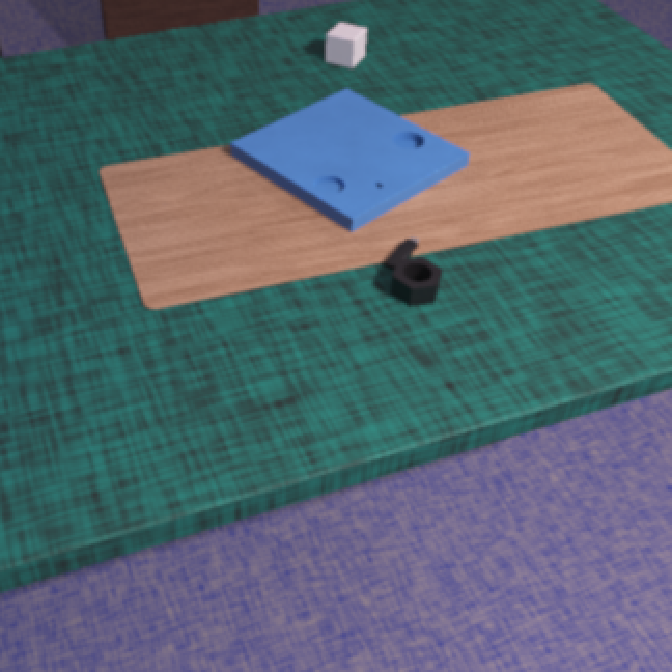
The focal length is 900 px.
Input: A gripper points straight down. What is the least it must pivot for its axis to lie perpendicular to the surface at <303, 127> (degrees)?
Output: 0
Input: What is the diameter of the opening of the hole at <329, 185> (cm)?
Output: 3.0
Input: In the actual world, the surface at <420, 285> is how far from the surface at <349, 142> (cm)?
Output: 23.2
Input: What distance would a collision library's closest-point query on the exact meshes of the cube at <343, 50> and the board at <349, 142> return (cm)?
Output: 7.7
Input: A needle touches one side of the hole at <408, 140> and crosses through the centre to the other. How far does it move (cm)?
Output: 3.3
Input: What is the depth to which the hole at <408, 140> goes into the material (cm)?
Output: 0.9
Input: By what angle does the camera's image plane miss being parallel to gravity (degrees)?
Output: 44
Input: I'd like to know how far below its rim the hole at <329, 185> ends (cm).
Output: 0.6
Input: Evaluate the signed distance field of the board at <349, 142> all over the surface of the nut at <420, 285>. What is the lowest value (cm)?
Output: 7.2
